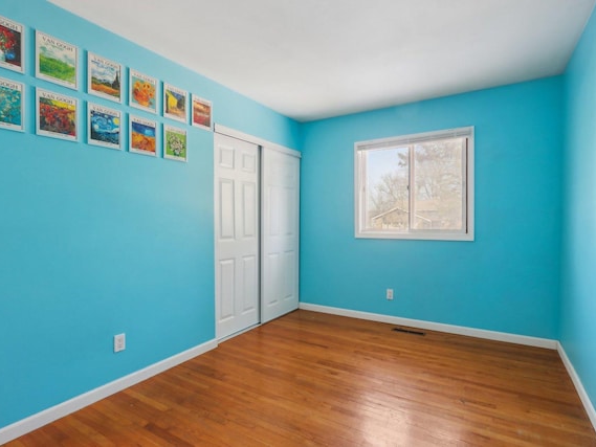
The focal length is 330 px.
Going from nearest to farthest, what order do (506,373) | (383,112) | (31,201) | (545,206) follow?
(31,201)
(506,373)
(545,206)
(383,112)

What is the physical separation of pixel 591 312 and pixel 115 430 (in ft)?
9.63

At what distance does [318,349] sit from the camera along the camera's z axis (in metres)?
3.06

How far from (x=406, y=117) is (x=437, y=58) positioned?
41.8 inches

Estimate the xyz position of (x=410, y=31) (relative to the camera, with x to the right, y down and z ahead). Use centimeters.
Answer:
(78, -134, 225)

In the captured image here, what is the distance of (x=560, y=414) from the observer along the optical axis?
1.97 meters

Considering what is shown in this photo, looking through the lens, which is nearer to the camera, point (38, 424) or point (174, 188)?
point (38, 424)

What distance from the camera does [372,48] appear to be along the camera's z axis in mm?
2479

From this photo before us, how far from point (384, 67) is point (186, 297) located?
8.66 ft

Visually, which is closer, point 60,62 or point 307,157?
point 60,62

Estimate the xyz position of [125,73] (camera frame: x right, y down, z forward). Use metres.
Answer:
(-1.26, -1.09, 2.40)

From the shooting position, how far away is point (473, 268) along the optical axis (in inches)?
130

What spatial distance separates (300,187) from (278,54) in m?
2.02

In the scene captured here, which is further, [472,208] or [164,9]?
[472,208]

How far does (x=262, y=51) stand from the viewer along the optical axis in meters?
2.56

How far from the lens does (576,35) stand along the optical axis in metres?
2.26

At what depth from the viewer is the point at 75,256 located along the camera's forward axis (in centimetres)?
212

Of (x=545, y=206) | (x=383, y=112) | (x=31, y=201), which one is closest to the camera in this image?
(x=31, y=201)

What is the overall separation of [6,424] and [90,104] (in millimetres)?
1939

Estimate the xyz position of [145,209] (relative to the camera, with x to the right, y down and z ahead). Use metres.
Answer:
(-1.17, -0.10, 2.53)

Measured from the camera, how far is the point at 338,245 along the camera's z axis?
4133 mm

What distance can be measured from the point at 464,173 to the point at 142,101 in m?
3.07

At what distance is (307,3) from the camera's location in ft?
6.46
